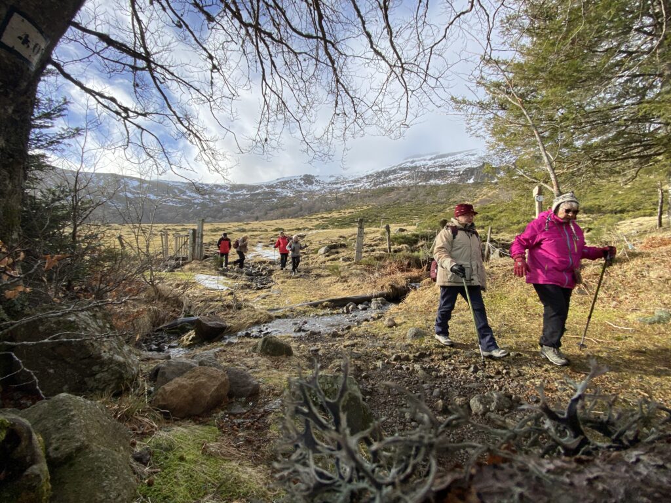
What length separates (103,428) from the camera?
163 centimetres

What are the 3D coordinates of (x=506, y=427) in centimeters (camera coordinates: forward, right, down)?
(75, 42, 43)

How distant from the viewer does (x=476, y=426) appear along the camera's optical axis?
69 centimetres

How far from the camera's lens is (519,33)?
3262 mm

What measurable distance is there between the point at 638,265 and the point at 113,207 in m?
9.41

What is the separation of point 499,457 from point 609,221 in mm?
11097

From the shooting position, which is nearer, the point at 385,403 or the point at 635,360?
the point at 385,403

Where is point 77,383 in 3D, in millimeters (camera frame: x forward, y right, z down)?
(2367, -1995, 1021)

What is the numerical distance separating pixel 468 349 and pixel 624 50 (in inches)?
278

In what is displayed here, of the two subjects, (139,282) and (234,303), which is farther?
(234,303)

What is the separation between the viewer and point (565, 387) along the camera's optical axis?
116 inches

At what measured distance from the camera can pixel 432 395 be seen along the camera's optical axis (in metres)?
2.91

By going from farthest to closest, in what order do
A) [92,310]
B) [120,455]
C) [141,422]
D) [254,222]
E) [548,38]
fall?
[254,222] → [548,38] → [92,310] → [141,422] → [120,455]

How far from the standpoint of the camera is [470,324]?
16.4 ft

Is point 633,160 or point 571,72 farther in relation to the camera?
point 633,160

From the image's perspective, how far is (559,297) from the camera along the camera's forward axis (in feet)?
11.0

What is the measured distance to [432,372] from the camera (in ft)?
11.2

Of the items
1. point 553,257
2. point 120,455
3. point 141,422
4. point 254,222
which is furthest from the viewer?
point 254,222

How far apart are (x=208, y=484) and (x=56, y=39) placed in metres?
3.30

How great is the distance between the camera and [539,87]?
714cm

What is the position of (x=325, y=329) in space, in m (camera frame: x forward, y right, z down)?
(5.97, -0.19, 1.51)

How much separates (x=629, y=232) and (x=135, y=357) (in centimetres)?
1817

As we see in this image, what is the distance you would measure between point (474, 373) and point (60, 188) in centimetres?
643
